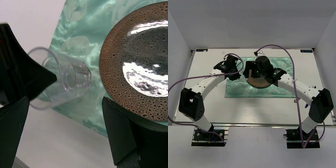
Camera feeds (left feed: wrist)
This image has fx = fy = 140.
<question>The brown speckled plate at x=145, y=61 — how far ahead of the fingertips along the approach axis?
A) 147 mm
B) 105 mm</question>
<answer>A)</answer>
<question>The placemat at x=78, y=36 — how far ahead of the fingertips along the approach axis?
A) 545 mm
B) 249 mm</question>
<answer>B)</answer>
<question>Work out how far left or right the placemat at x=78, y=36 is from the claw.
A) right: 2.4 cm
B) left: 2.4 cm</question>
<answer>A)</answer>
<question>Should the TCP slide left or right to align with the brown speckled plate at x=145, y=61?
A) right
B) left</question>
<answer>A)</answer>
